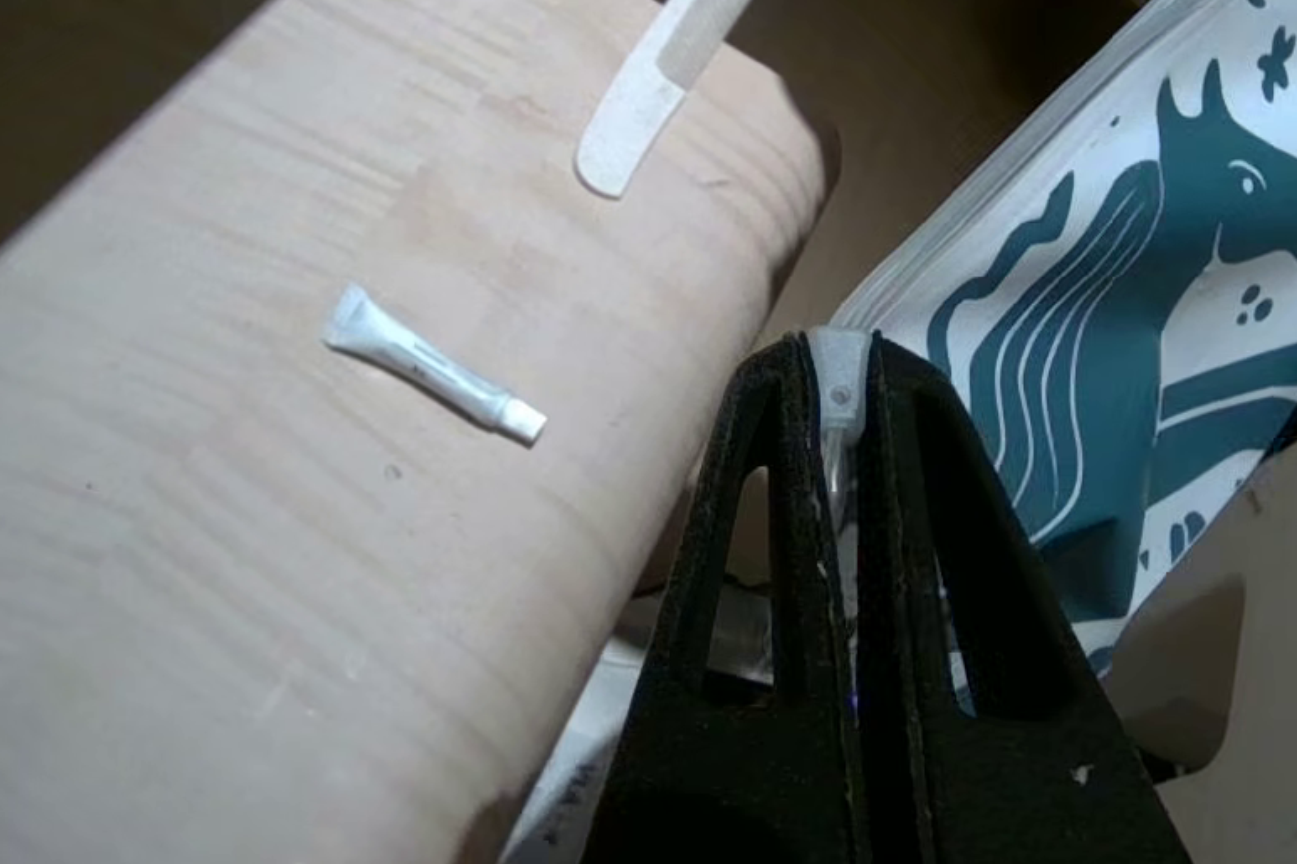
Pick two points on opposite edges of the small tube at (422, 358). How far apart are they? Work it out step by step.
Physical size ≈ 7.2 cm
Opposite edges: (334, 312), (544, 423)
Apparent size = √((544 − 334)² + (423 − 312)²) = 238 px
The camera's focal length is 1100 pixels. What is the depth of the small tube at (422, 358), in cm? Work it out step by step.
Depth = focal length × physical size ÷ apparent size = 1100 × 7.2 ÷ 238 = 33.3 cm
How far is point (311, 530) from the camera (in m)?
0.31
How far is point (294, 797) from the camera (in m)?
0.28
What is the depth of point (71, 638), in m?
0.27
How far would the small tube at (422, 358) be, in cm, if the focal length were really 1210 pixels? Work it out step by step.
Depth = focal length × physical size ÷ apparent size = 1210 × 7.2 ÷ 238 = 36.6 cm
